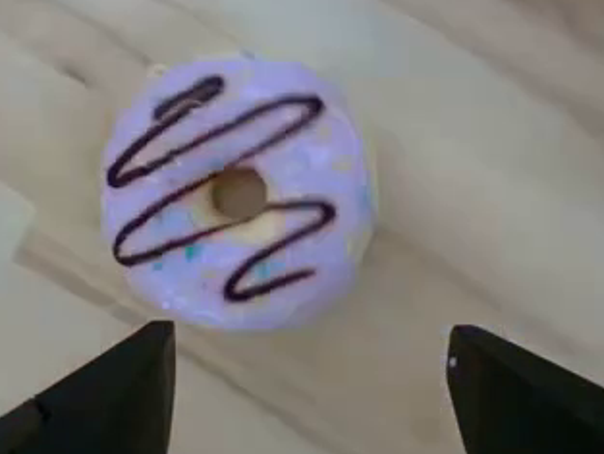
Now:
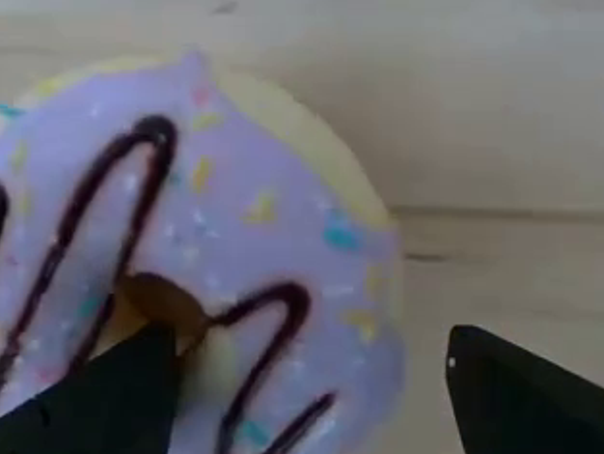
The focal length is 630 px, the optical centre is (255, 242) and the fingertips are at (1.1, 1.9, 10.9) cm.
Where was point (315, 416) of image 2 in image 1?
[301, 278]
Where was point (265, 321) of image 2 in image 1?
[306, 216]
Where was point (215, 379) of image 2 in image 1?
[259, 232]
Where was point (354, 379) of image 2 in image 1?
[329, 268]
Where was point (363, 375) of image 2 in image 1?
[335, 269]
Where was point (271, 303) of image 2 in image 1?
[314, 208]
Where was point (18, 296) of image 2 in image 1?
[173, 145]
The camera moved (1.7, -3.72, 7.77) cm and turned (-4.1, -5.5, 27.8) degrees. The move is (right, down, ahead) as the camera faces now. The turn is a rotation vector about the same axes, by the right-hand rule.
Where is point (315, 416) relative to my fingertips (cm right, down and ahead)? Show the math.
Same point in image 1: (301, 278)
Lens distortion: small
Corrected for the turn = (301, 278) rotated by (4.1, 5.5, -27.8) degrees = (361, 194)
Parallax in y = 194 - 416 = -222 px
Pixels from centre = 194 - 242 = -48 px
Depth = (focal length * move down - pixels from centre * move ahead) / parallax = (630 * (-3.72) - (-48) * 7.77) / (-222) = (-2343.6 - (-372.96)) / (-222) = -1970.64 / (-222) = 8.9 cm
Right of the camera = (x - centre x) * depth / focal length = (315 - 255) * 8.9 / 630 = 0.8 cm
Down from the camera = (y - centre y) * depth / focal length = (416 - 242) * 8.9 / 630 = 2.5 cm
Offset = (right, down, depth) - fingertips = (0.8, 2.5, 8.9) - (1.1, 1.9, 10.9) = (-0.3, 0.6, -2.0) cm
Between the fingers? yes
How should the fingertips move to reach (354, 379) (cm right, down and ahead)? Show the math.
Same point in image 1: (329, 268)
Lens distortion: small
Corrected for the turn = (329, 268) rotated by (4.1, 5.5, -27.8) degrees = (382, 172)
Parallax in y = 172 - 379 = -207 px
Pixels from centre = 172 - 242 = -70 px
Depth = (focal length * move down - pixels from centre * move ahead) / parallax = (630 * (-3.72) - (-70) * 7.77) / (-207) = (-2343.6 - (-543.9)) / (-207) = -1799.7 / (-207) = 8.7 cm
Right of the camera = (x - centre x) * depth / focal length = (354 - 255) * 8.7 / 630 = 1.4 cm
Down from the camera = (y - centre y) * depth / focal length = (379 - 242) * 8.7 / 630 = 1.9 cm
Offset = (right, down, depth) - fingertips = (1.4, 1.9, 8.7) - (1.1, 1.9, 10.9) = (0.3, 0.0, -2.2) cm
Between the fingers? yes
